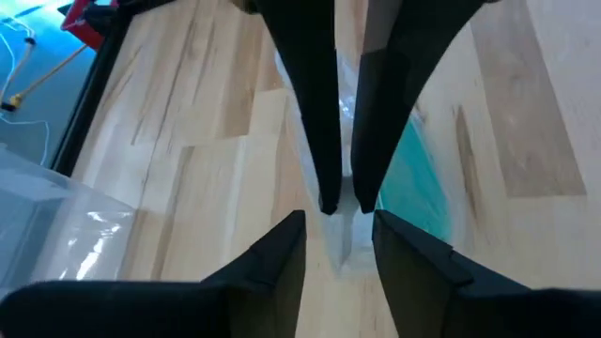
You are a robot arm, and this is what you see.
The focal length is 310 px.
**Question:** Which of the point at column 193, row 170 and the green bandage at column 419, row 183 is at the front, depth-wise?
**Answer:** green bandage at column 419, row 183

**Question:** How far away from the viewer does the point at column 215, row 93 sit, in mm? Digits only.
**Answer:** 370

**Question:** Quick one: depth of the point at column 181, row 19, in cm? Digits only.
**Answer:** 47.0

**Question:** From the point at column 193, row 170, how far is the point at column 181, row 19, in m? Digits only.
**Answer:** 0.283

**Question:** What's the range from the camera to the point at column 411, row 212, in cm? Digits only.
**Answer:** 23.0

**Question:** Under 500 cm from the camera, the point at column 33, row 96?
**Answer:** yes

